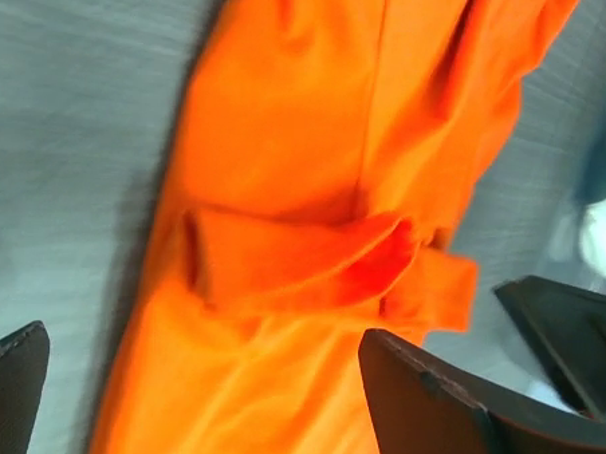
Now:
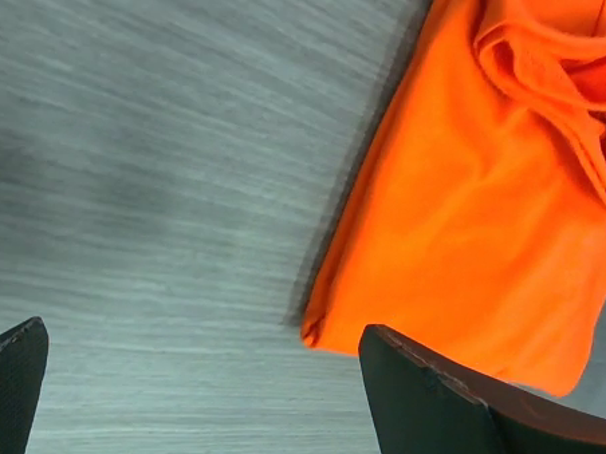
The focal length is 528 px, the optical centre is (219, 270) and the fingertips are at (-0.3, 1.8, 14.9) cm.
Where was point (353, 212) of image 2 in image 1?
out of view
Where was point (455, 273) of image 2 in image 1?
out of view
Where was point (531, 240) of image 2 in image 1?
[314, 388]
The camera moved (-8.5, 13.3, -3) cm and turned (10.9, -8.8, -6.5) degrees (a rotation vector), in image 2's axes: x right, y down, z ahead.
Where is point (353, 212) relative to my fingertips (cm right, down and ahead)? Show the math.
Same point in image 1: out of view, so can't triangulate
Depth: about 22.5 cm
Right of the camera = (x - centre x) * depth / focal length = (353 - 219) * 22.5 / 528 = 5.7 cm
Down from the camera = (y - centre y) * depth / focal length = (212 - 270) * 22.5 / 528 = -2.5 cm
Offset = (right, down, depth) - fingertips = (5.7, -2.5, 22.5) - (-0.3, 1.8, 14.9) = (6.0, -4.3, 7.6) cm
Would closing now pinch that exact spot? no
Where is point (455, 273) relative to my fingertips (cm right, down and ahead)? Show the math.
Same point in image 1: out of view, so can't triangulate
Depth: about 25.2 cm
Right of the camera = (x - centre x) * depth / focal length = (455 - 219) * 25.2 / 528 = 11.3 cm
Down from the camera = (y - centre y) * depth / focal length = (273 - 270) * 25.2 / 528 = 0.1 cm
Offset = (right, down, depth) - fingertips = (11.3, 0.1, 25.2) - (-0.3, 1.8, 14.9) = (11.6, -1.7, 10.3) cm
Would closing now pinch that exact spot? no
